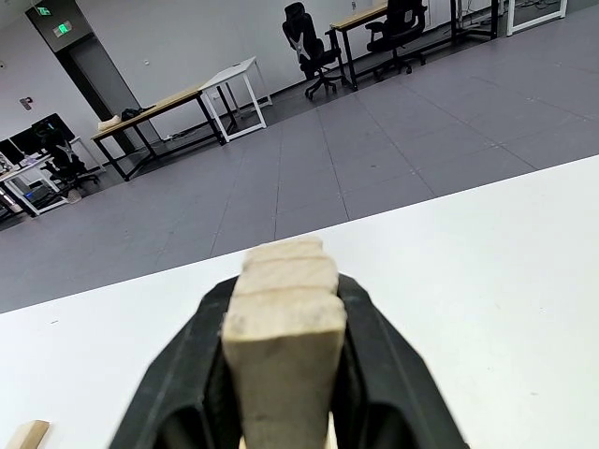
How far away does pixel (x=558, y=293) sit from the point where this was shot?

0.270 metres, roughly.

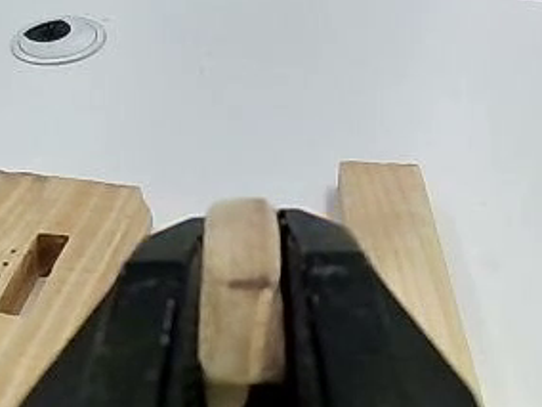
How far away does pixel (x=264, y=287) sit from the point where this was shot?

0.076 metres, roughly.

